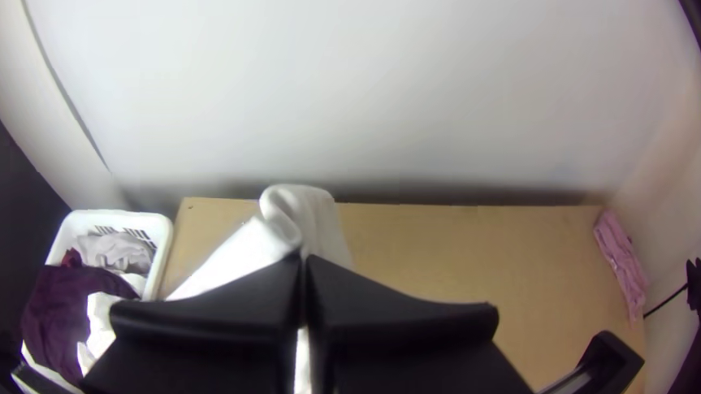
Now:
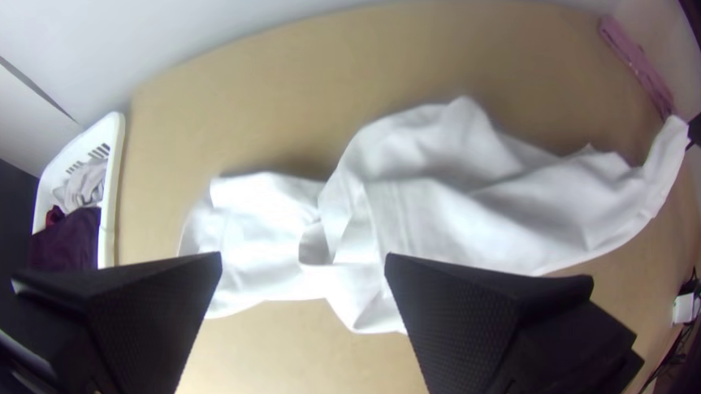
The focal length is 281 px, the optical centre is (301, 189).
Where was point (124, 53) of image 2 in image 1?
[181, 149]
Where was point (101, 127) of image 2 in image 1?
[150, 221]
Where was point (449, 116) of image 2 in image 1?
hidden
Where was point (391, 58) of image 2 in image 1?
[403, 266]
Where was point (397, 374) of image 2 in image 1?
out of view
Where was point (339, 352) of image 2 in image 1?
out of view
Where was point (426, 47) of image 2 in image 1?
[433, 259]
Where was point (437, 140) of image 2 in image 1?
hidden
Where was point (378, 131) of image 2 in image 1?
hidden
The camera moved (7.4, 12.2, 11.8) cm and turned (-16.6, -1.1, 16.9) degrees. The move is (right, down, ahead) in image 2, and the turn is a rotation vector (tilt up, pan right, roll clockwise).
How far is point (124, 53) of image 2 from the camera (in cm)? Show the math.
In image 1: (181, 149)
Lens distortion: too large to triangulate
Estimated depth ≈ 49.4 cm
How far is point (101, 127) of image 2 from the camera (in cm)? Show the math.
In image 1: (150, 221)
Lens distortion: too large to triangulate
Estimated depth ≈ 43.1 cm
